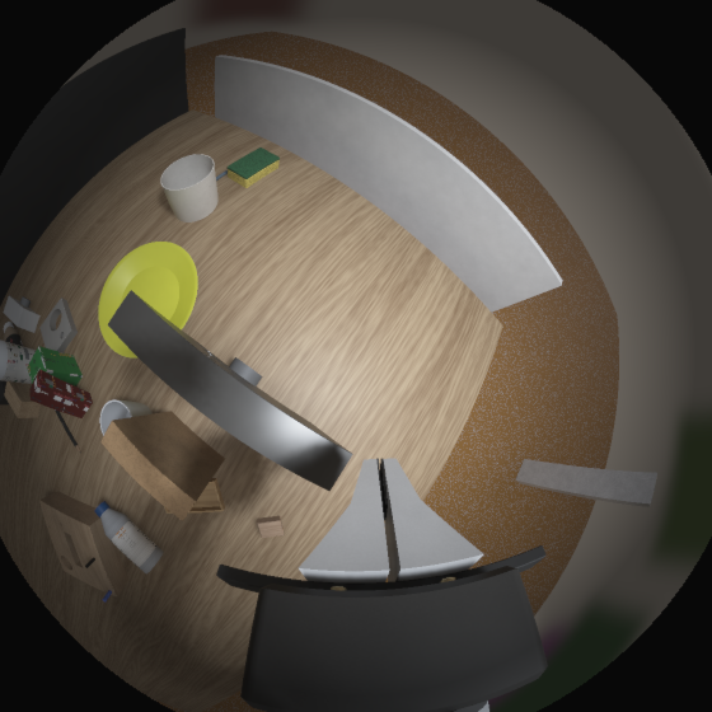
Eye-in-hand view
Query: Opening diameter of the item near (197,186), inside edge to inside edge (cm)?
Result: 8.9
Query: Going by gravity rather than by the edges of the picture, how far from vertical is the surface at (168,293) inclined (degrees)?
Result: 90
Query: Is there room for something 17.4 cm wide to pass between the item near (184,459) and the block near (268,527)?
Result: No
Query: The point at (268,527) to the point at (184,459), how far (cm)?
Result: 17.0
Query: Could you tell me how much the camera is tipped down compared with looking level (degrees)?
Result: 69
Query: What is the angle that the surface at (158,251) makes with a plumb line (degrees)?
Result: 61
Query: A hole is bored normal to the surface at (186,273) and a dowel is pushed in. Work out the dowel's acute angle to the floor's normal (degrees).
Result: 29
